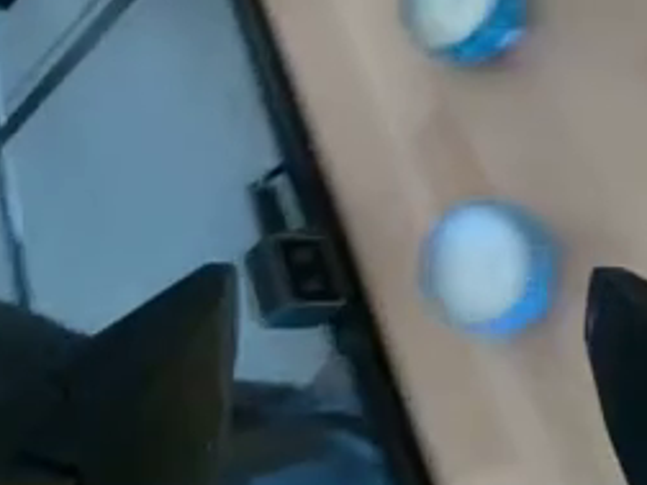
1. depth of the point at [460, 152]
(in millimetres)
Around 435 millimetres
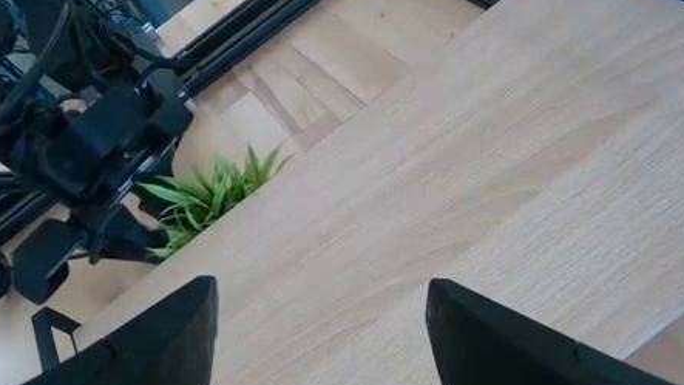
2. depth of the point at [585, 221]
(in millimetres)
Around 252 millimetres
